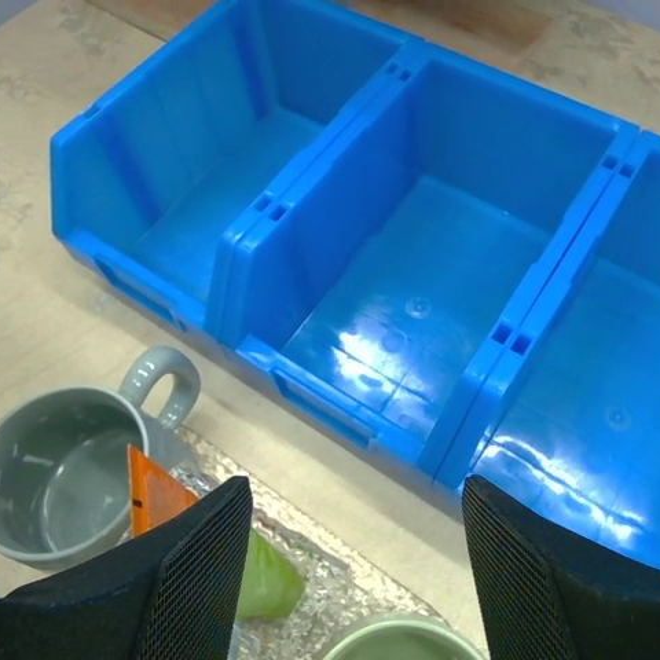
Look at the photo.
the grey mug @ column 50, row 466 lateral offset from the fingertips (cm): left 18.9
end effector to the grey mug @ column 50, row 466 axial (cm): 13.4
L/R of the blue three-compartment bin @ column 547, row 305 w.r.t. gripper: right
